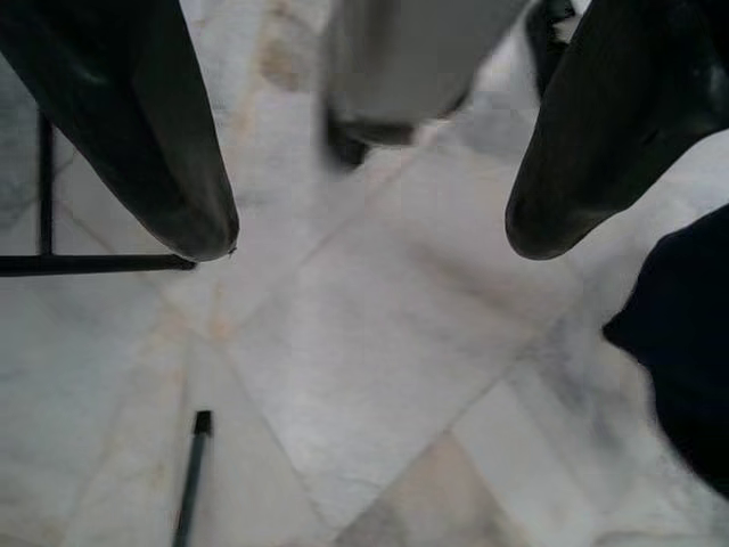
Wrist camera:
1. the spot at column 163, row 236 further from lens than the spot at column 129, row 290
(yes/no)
No
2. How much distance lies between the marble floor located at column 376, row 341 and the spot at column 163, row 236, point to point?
Roughly 56.5 centimetres
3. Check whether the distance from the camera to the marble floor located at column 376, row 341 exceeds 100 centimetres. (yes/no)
No
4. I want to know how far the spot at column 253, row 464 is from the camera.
Roughly 63.5 centimetres
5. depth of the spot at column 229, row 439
Roughly 63.0 centimetres
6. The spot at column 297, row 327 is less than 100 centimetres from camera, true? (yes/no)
Yes
